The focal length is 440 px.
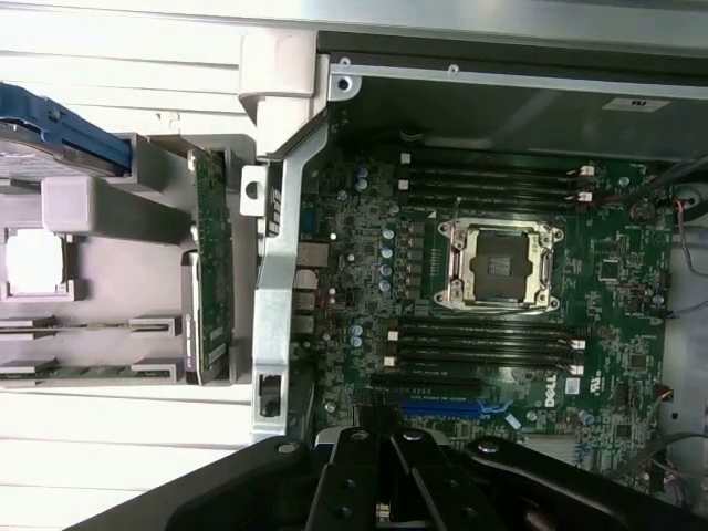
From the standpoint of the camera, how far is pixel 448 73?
199mm

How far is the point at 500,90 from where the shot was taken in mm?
209

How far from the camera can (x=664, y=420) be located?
1.209ft

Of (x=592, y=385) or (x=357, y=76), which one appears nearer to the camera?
(x=357, y=76)

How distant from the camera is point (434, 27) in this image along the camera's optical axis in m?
0.36

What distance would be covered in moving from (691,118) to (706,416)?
0.27m

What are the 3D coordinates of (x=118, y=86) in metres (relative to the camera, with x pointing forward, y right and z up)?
(0.362, -0.196, 0.155)

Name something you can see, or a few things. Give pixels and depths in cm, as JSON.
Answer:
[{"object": "processor socket", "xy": [499, 263], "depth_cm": 34.9}]

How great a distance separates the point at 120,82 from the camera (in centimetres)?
36.2

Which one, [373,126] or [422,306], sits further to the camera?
[422,306]

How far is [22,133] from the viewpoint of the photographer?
224 mm

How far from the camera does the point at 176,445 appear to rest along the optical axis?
364 mm

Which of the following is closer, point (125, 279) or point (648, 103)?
point (648, 103)

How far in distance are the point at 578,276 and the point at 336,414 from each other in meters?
0.23

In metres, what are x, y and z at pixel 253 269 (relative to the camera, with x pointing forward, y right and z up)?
(0.361, -0.082, 0.001)

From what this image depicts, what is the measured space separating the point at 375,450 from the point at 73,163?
281 millimetres

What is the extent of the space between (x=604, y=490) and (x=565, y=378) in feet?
0.99

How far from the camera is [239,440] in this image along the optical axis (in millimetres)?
364
